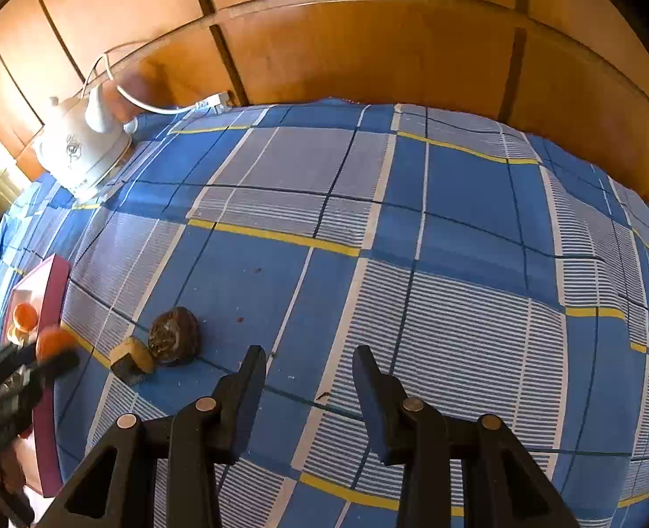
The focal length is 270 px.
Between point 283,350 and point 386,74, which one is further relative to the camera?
point 386,74

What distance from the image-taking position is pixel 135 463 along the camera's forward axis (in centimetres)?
4.2

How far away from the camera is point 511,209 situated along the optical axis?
0.650 feet

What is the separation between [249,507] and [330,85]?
447 millimetres

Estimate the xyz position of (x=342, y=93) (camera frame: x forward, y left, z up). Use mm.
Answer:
(321, -28, 235)

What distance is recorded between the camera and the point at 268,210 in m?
0.227

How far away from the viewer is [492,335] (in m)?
0.152

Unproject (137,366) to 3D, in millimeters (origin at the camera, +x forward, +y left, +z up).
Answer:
(145, 128, -70)

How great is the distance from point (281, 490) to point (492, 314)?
17.8 centimetres

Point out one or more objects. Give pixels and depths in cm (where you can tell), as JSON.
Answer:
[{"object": "brown fruit", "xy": [174, 336], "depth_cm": 15.6}, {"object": "tangerine", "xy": [52, 343]}]

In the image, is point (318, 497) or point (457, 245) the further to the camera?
point (457, 245)

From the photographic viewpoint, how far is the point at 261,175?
25.2 centimetres

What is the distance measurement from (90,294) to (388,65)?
1.420ft

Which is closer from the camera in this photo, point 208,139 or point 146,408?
point 146,408

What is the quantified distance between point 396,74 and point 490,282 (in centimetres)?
27.3

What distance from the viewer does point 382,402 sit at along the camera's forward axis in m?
0.078

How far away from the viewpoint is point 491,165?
0.226 metres

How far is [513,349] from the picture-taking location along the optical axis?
0.145m
